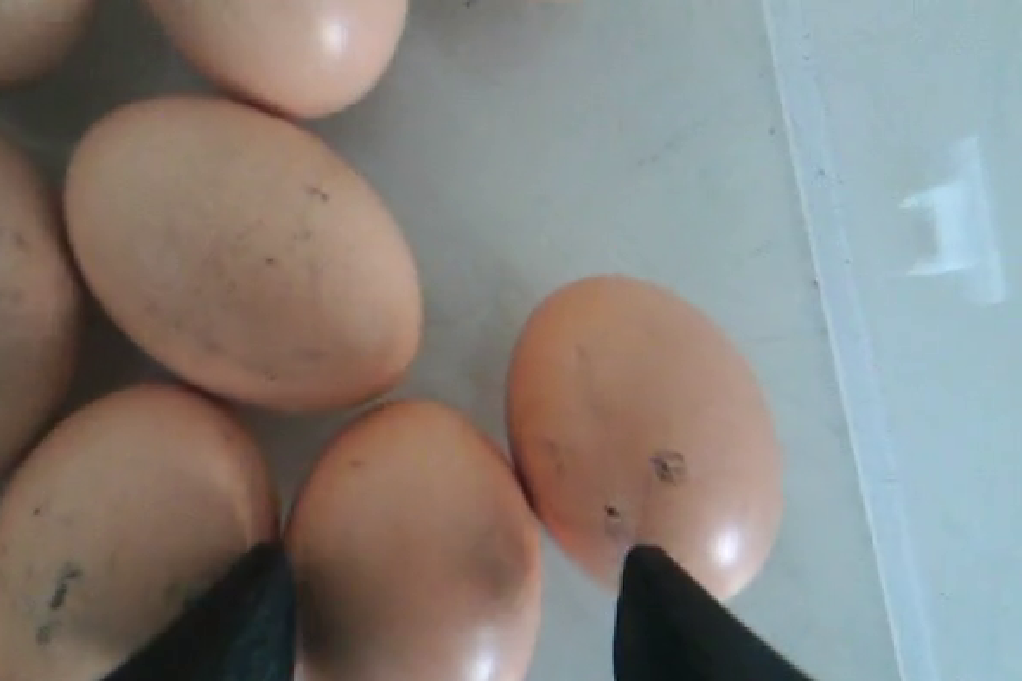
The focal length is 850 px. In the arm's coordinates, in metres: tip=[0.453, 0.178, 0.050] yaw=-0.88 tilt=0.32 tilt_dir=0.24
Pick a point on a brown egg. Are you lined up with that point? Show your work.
Brown egg: pixel (417, 579)
Where the gripper would land: (456, 593)
Gap right in the picture: about -0.005 m
Gap up in the picture: about 0.002 m
Picture right, in the arm's axes = (cos(yaw), sin(yaw)) = (cos(-0.88), sin(-0.88)) = (0.637, -0.771)
Picture up, in the arm's axes = (-sin(yaw), cos(yaw)) = (0.771, 0.637)
Move = gap right * picture right + gap up * picture up = -0.005 * (0.637, -0.771) + 0.002 * (0.771, 0.637) = (-0.002, 0.005) m
New position = tip + move = (0.453, 0.178) + (-0.002, 0.005) = (0.451, 0.183) m
Distance to move = sqrt((-0.002)^2 + 0.005^2) = 0.005 m
Lined up (within 0.02 m)? 0.005 < 0.02, so yes
